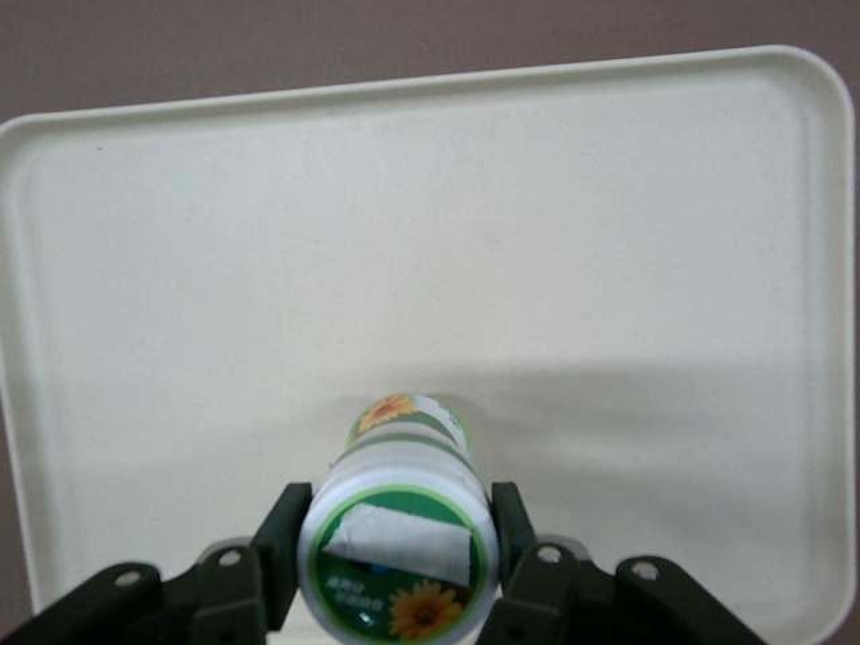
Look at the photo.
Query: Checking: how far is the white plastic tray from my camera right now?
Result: It's about 0.234 m away.
